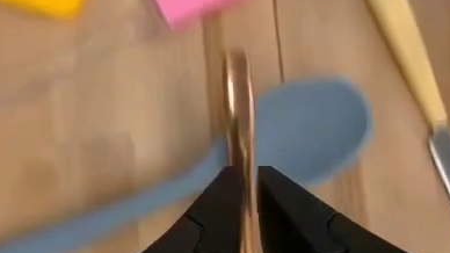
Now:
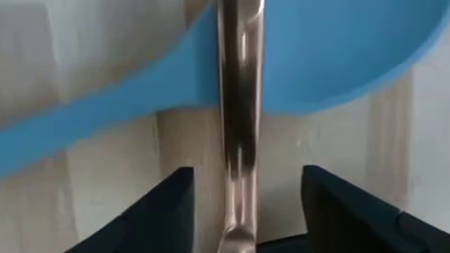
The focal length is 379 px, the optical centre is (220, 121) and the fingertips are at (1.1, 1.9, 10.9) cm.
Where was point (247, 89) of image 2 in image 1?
[248, 178]
